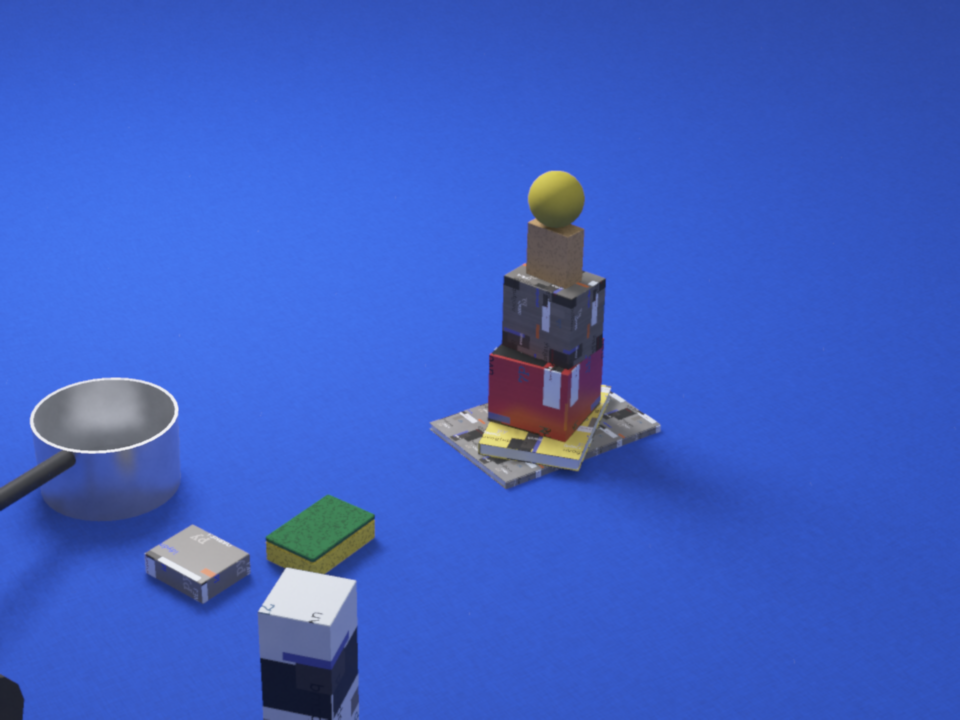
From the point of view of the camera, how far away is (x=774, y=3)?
3.803m

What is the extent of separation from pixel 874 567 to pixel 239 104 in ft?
5.389

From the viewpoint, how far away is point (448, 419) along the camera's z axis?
2.287 metres

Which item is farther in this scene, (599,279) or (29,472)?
(599,279)

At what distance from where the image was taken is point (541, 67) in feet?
11.286

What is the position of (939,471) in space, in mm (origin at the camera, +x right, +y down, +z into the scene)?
(563, 137, 2219)

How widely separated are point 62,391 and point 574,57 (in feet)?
5.294

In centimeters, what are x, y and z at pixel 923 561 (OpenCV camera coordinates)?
(50.3, 22.9, 205.3)

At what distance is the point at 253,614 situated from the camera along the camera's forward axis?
1.946 metres

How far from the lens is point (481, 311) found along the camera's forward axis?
2.566 m

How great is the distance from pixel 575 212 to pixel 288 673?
704 mm

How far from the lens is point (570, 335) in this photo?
2.150 meters

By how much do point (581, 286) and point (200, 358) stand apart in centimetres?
57.5

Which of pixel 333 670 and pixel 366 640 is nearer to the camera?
pixel 333 670

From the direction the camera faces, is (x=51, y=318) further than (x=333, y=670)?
Yes

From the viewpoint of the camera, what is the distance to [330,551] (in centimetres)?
200.6

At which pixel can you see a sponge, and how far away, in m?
(320,536), 2.019 m

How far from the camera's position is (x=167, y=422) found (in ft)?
7.165
